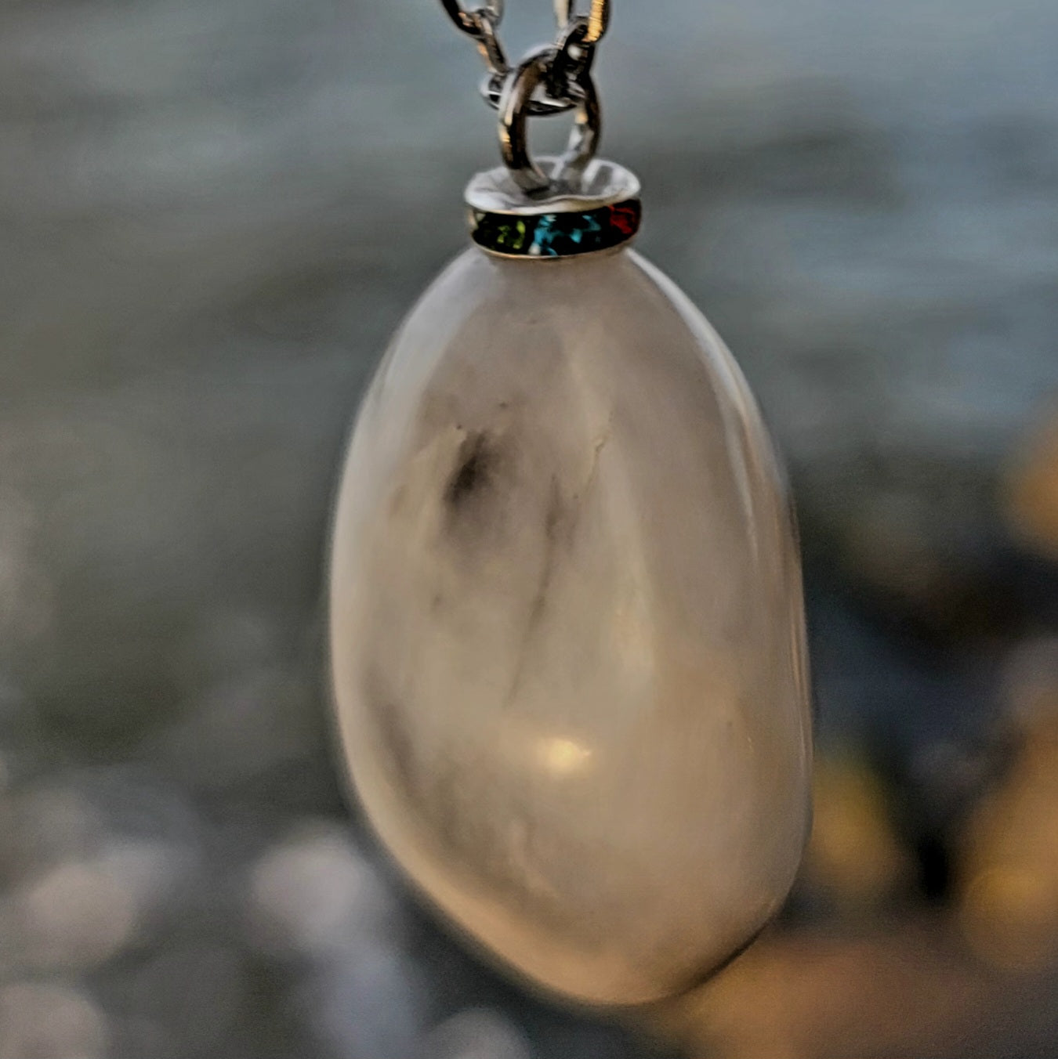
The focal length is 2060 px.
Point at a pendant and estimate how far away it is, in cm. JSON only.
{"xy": [572, 598], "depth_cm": 7.0}
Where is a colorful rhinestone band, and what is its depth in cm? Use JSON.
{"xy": [555, 230], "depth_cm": 7.1}
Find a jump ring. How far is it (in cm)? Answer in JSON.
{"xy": [521, 112], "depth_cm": 7.2}
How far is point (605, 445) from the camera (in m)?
0.071
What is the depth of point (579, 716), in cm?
7.1
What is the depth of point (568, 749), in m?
0.072
